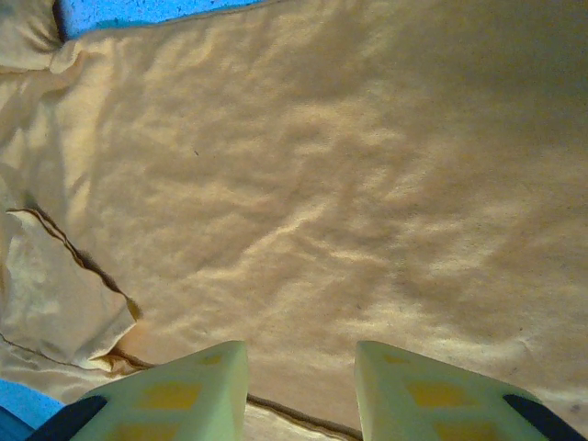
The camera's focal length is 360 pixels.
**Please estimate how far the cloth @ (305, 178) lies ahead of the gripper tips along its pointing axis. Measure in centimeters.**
10.6 centimeters or so.

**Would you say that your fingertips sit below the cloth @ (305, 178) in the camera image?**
Yes.

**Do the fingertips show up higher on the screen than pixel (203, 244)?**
No.

